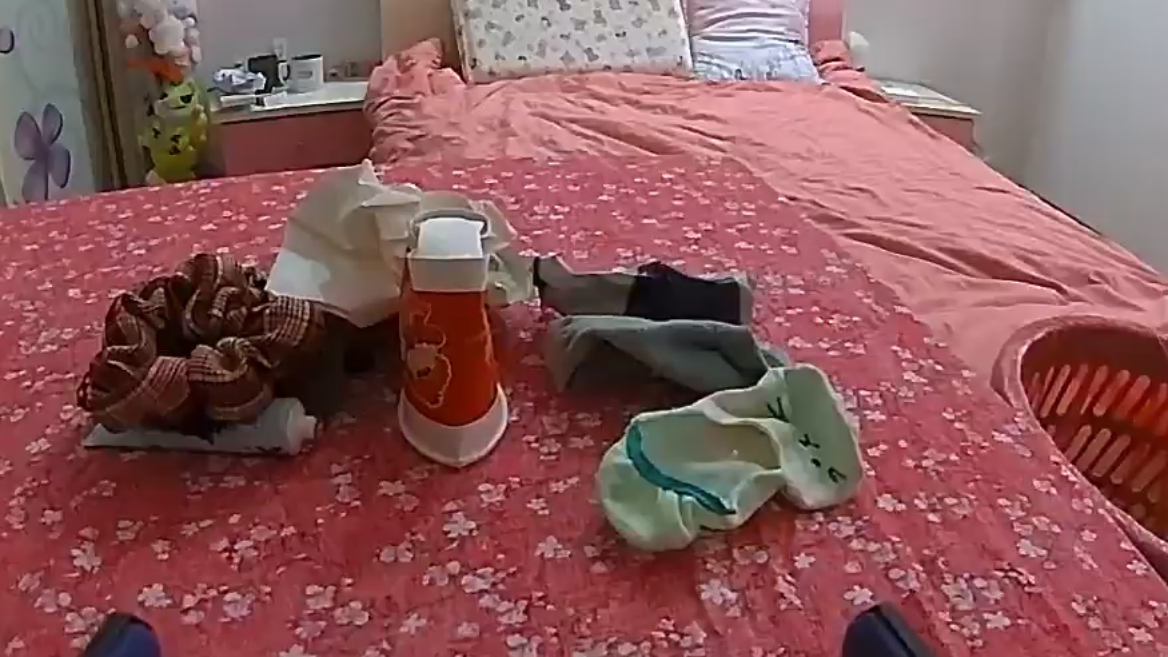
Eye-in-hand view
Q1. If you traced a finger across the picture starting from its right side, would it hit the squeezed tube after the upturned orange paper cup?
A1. yes

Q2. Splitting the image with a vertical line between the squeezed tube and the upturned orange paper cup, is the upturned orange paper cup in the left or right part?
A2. right

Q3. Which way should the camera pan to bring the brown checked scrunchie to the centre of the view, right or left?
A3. left

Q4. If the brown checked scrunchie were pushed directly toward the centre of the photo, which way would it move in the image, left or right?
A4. right

